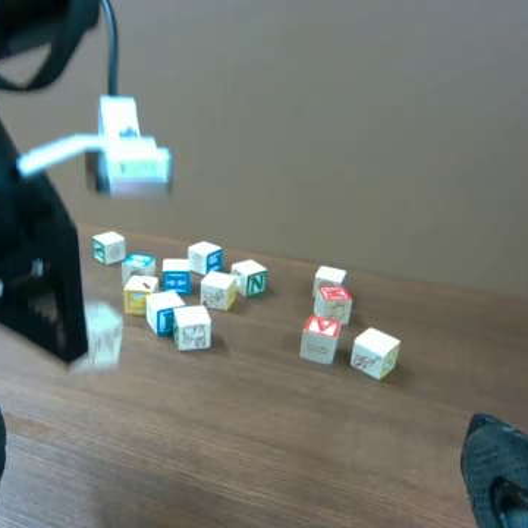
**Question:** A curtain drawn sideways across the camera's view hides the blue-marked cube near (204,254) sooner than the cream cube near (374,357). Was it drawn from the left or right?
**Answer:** left

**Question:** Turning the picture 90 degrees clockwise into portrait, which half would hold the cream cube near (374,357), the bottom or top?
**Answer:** bottom

